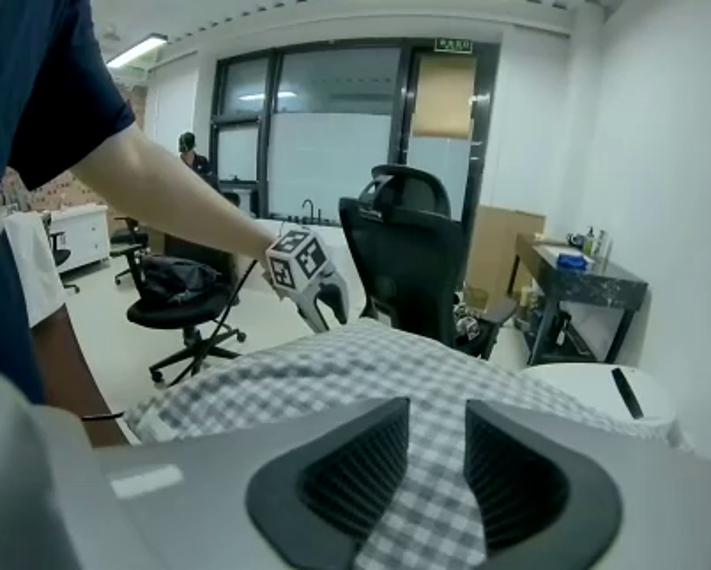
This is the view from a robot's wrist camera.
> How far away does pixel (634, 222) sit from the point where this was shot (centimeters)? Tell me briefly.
Around 87.2cm.
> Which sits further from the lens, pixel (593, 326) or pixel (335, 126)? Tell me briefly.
That's pixel (335, 126).
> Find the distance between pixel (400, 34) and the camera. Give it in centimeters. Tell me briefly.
Its depth is about 203.2cm.
